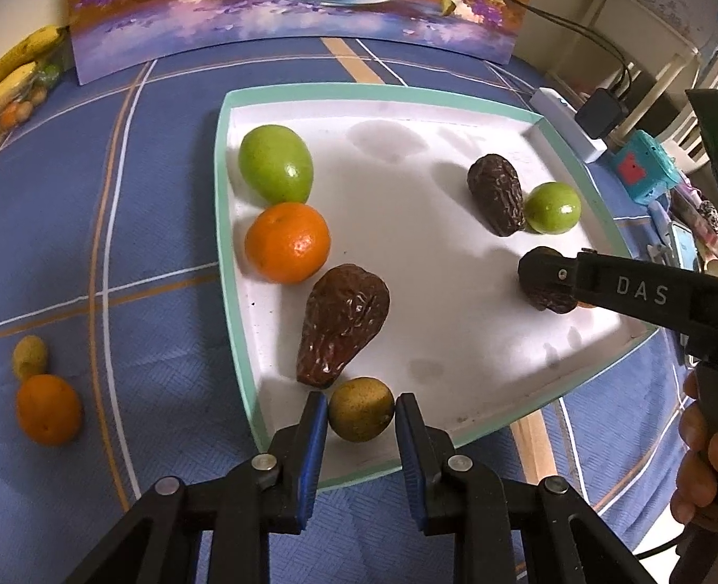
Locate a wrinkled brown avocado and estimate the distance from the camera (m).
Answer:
(342, 327), 0.129 m

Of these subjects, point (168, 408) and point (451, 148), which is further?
point (451, 148)

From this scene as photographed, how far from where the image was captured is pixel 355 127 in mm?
217

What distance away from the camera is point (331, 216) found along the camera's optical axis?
0.589 ft

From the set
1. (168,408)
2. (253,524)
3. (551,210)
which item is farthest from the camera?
(551,210)

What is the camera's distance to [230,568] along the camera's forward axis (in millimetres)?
38

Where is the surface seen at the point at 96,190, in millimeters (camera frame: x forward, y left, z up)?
(158, 177, 73)

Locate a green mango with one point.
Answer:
(276, 162)

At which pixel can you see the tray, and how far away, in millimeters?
(237, 314), 124 millimeters

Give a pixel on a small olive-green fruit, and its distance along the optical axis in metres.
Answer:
(360, 410), 0.108 metres

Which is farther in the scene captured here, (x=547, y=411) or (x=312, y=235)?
(x=547, y=411)

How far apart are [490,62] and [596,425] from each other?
0.499 meters

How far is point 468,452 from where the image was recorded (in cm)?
14.2

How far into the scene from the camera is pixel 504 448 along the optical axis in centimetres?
14.6

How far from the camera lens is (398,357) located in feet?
0.506

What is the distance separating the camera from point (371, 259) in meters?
0.173

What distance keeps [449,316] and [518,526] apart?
122 millimetres

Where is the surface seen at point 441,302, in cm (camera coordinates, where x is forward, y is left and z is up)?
(17.2, -4.5, -0.6)

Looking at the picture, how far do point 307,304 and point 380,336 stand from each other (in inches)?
1.60

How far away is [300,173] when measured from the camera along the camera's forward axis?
15.6cm

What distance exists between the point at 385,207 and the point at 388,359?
0.091 meters

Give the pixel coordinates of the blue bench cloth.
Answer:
[89,208]
